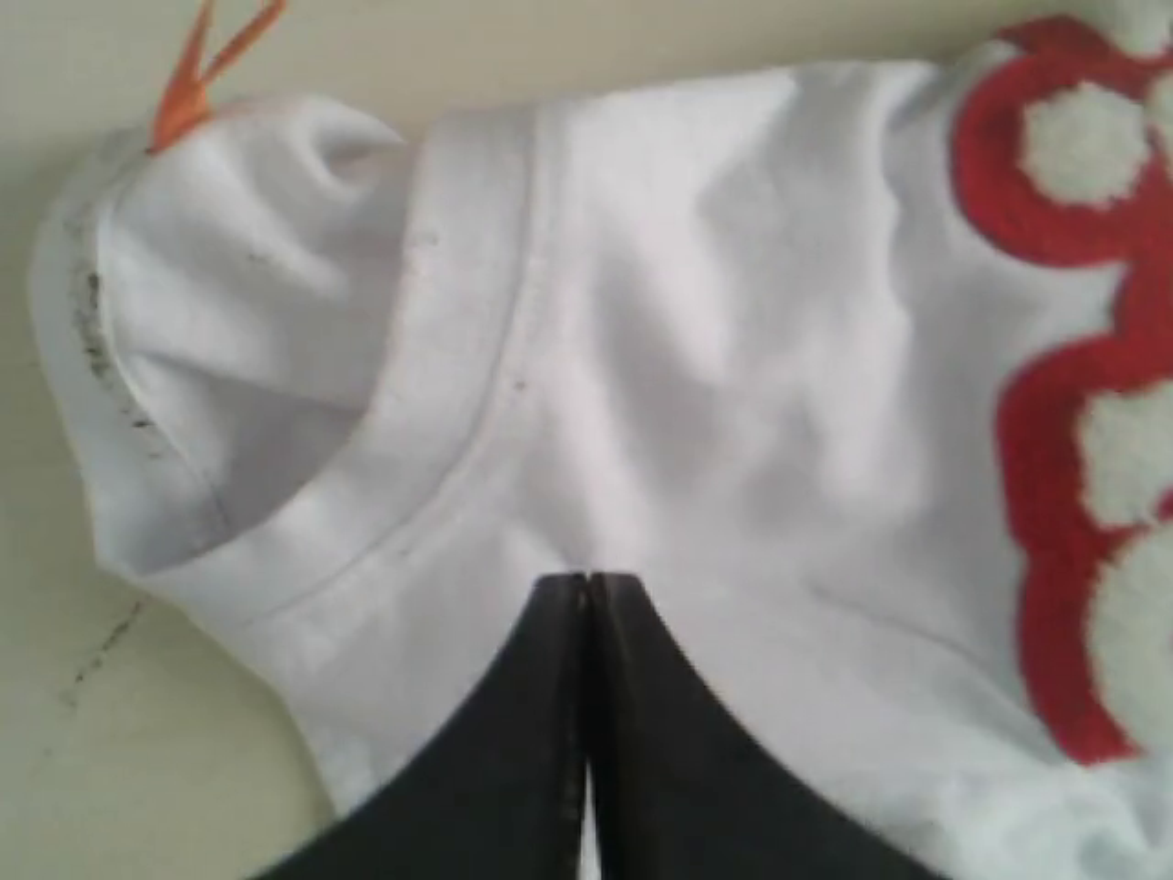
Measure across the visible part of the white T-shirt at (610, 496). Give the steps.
True span ≈ 20.0 cm
Opposite edges: (98, 535), (999, 467)
Span in pixels = √((999 - 98)² + (535 - 467)²) = 904 px
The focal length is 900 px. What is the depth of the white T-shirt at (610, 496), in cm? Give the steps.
Distance = focal length × true span / span in pixels = 900 × 20.0 / 904 = 19.9 cm
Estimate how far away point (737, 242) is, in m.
0.20
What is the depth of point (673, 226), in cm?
20.0
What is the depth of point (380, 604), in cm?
19.8
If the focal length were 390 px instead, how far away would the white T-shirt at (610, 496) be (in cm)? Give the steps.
Distance = focal length × true span / span in pixels = 390 × 20.0 / 904 = 8.6 cm
